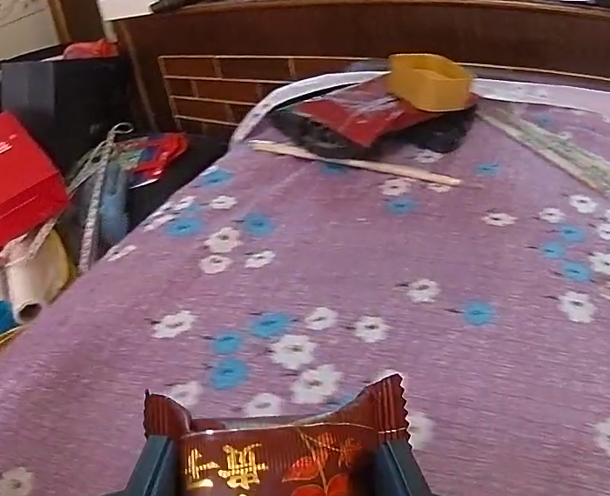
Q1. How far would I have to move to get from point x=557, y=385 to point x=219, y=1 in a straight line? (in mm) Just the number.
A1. 970

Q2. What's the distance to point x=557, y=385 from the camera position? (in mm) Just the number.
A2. 244

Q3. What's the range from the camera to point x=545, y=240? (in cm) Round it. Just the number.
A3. 35

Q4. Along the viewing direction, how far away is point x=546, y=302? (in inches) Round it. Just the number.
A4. 12

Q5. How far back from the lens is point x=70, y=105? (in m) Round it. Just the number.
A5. 1.10

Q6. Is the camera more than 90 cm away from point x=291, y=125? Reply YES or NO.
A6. NO

